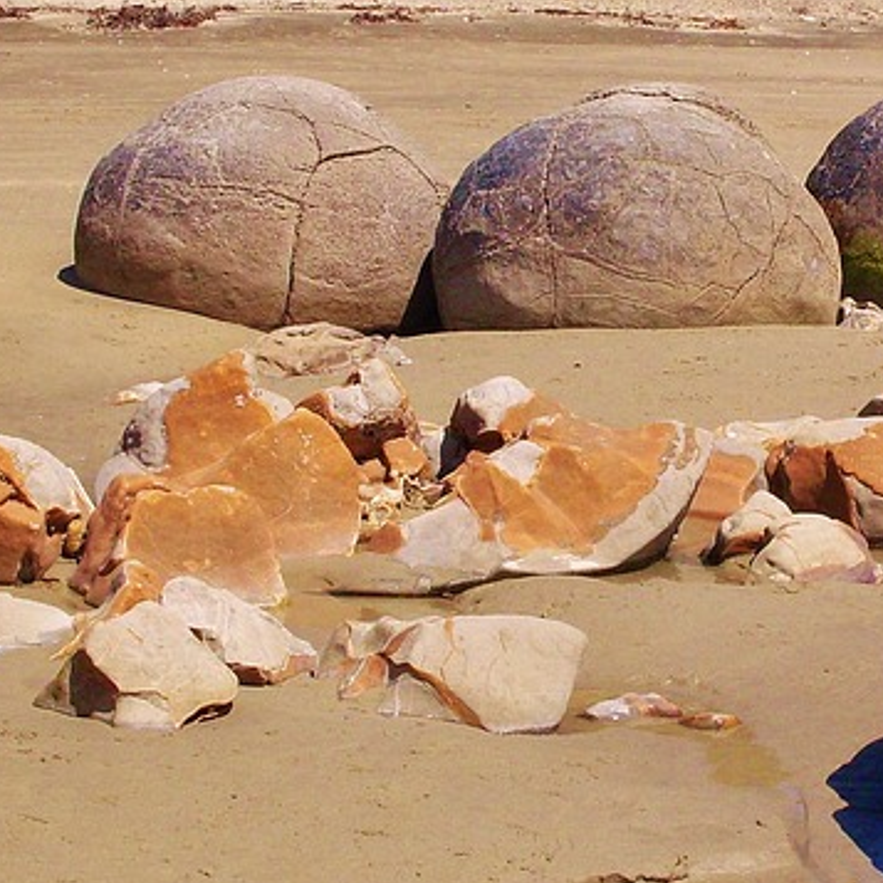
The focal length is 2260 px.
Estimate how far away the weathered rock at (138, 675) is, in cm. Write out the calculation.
Opposite edges: (45, 687), (239, 686)
Real span ≈ 37.5 cm
Span in pixels = √((239 - 45)² + (687 - 686)²) = 194 px
Distance from the camera = focal length × real span / span in pixels = 2260 × 37.5 / 194 = 436.9 cm
